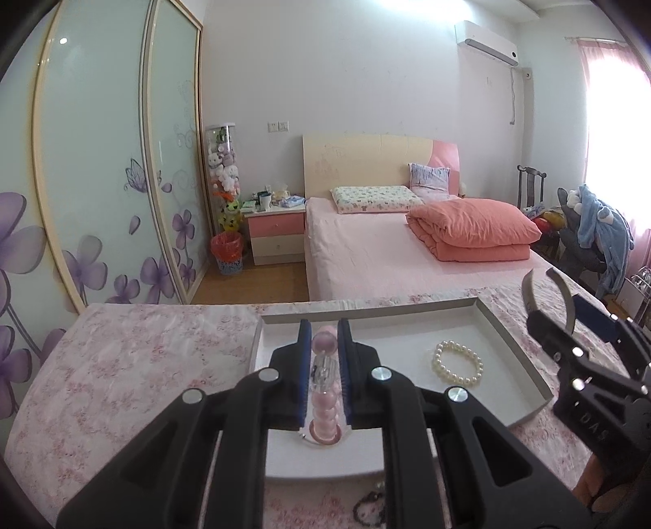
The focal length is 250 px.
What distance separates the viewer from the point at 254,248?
6.313 feet

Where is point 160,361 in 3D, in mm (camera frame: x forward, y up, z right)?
(268, -131, -223)

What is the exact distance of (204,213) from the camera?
194.8 cm

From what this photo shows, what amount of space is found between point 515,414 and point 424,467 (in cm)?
27.1

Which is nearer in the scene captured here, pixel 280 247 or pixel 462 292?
pixel 462 292

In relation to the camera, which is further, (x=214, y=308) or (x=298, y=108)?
(x=298, y=108)

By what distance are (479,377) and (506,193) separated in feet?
9.842

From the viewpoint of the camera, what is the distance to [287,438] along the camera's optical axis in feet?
0.642

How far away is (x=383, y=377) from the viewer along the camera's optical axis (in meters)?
0.070

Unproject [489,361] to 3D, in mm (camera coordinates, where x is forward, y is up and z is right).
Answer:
(258, -125, 215)

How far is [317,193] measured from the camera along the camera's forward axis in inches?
80.10

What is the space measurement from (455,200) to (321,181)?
111.1cm

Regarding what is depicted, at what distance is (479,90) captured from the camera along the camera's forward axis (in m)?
1.722

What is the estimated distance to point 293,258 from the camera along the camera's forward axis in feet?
6.527

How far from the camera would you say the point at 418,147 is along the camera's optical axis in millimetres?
1941

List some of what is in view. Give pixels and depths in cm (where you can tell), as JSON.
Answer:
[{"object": "bangle", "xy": [549, 301]}, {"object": "pink bead bracelet", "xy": [324, 411]}, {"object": "grey tray", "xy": [512, 358], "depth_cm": 23.9}]

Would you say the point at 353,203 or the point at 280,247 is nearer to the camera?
the point at 353,203

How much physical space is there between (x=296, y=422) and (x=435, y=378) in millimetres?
249
